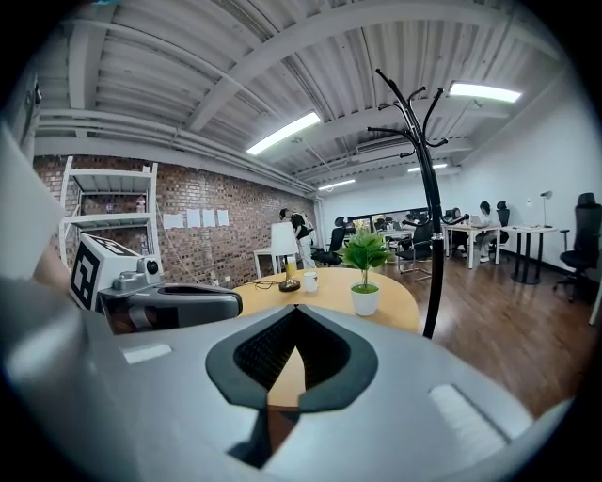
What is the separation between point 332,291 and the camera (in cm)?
69.6

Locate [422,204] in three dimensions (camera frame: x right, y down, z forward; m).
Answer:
(4.530, -1.129, 4.085)

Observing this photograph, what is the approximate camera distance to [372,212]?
4955 mm

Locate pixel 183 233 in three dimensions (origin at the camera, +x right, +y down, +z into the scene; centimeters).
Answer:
(-175.9, -3.8, 192.8)

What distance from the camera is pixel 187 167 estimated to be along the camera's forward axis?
197.7 cm

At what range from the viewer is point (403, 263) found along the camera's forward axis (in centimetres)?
301.9

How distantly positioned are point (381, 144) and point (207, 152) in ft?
11.389

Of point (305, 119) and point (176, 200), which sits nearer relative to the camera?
point (305, 119)

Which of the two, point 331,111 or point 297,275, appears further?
point 331,111

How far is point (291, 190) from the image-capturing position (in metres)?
4.730

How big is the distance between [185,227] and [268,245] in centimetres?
197.8

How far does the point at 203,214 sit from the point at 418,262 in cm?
473.0

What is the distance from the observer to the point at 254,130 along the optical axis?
226.9 centimetres

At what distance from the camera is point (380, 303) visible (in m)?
0.501

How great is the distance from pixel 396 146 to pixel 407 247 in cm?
240.7

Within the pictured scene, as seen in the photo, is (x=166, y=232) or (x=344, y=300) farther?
(x=166, y=232)

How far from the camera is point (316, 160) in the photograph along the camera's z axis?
381.5cm
